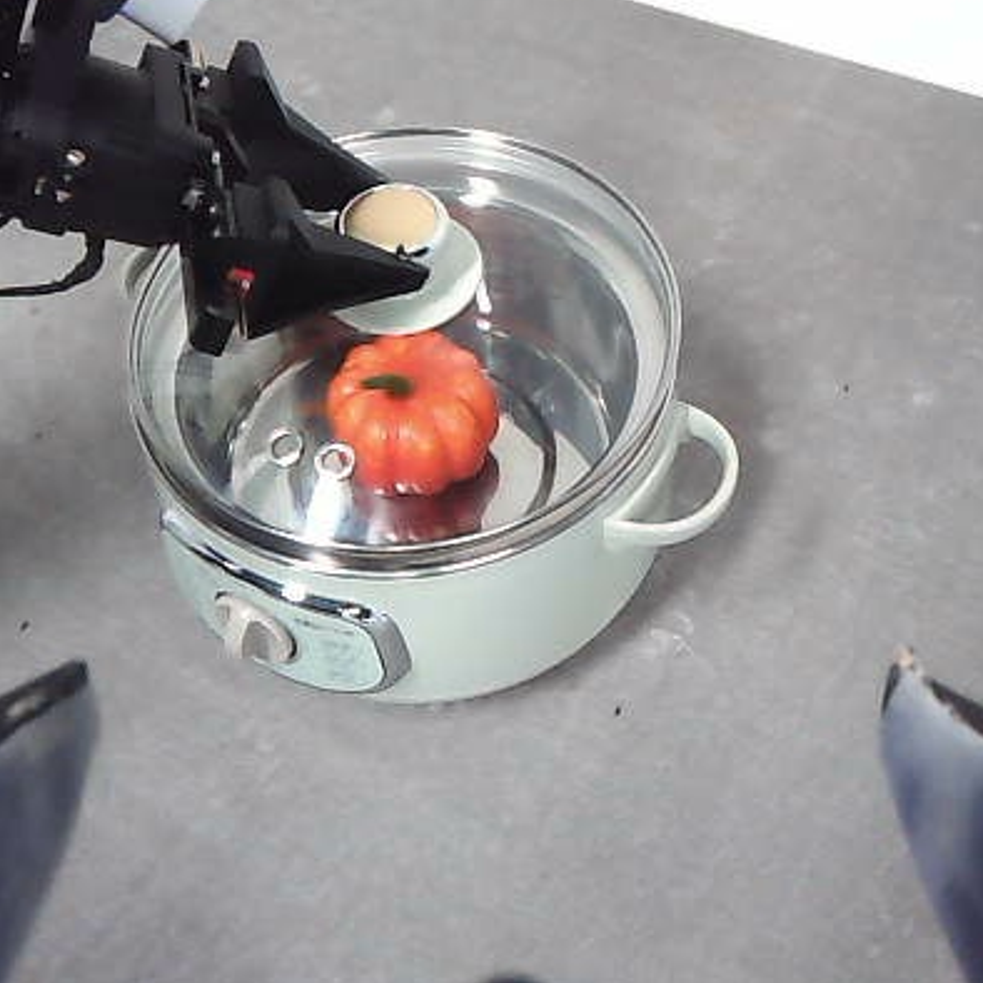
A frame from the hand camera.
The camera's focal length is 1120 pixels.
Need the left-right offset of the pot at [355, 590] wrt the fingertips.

5 centimetres to the left

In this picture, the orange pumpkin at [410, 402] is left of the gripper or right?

left

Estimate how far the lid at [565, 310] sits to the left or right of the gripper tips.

4 centimetres to the right

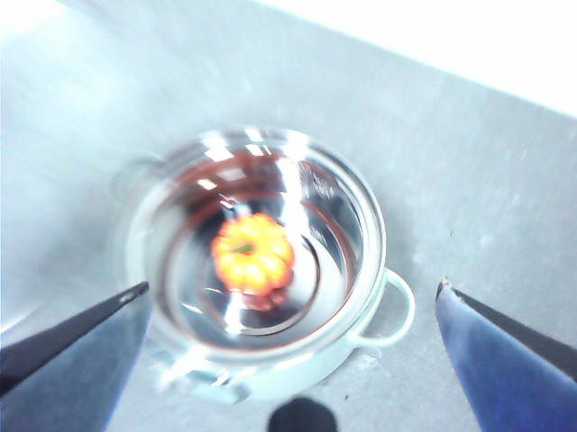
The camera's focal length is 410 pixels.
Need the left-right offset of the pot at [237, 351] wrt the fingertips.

4 centimetres to the left

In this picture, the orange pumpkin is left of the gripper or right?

left

